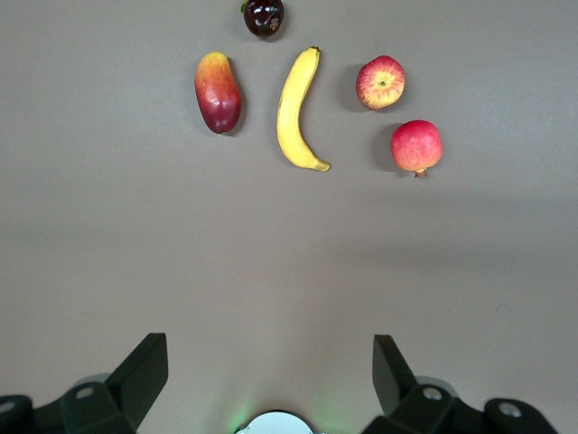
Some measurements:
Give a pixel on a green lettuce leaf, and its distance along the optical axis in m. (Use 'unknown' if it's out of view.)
unknown
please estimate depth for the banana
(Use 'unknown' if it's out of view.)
0.544 m
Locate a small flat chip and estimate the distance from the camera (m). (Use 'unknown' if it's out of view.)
unknown
